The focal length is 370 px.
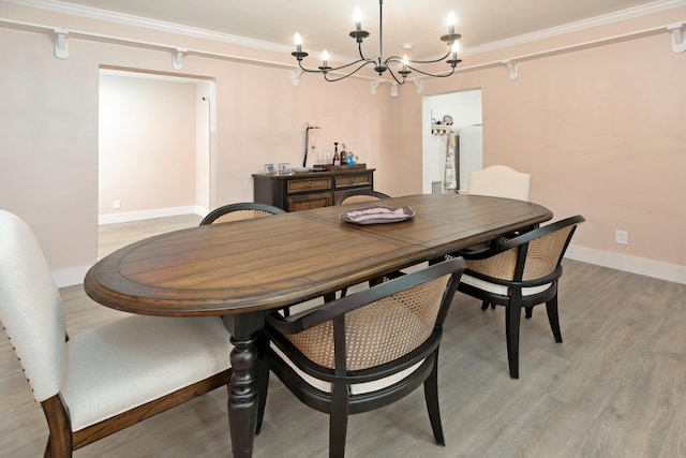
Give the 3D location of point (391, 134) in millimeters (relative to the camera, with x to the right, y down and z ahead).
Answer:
(729, -1409, 5527)

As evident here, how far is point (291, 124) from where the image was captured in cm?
441

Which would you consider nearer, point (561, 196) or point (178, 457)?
point (178, 457)

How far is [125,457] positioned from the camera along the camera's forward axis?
1.42 m

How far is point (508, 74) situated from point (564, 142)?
1010mm

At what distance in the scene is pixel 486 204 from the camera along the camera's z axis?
258 centimetres

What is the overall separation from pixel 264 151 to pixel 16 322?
3.50m

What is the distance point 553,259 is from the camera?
6.39ft

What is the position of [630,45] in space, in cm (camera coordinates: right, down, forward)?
(262, -167, 337)

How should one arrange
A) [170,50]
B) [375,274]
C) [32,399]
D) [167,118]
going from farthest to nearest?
[167,118] > [170,50] > [32,399] > [375,274]

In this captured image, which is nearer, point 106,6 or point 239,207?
point 239,207

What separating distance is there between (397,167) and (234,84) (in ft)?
8.71

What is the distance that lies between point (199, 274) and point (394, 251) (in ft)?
2.32

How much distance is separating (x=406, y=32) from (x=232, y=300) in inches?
140

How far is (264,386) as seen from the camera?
1489mm

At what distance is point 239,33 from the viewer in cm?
371

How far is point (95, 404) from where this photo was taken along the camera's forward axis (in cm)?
104

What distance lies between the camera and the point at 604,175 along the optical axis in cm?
364

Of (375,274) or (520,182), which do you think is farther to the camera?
(520,182)

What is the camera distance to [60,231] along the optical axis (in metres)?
3.23

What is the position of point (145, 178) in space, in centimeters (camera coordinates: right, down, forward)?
(-334, -85, 625)

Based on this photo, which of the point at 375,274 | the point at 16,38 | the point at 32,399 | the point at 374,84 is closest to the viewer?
the point at 375,274

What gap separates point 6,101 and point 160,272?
288 cm
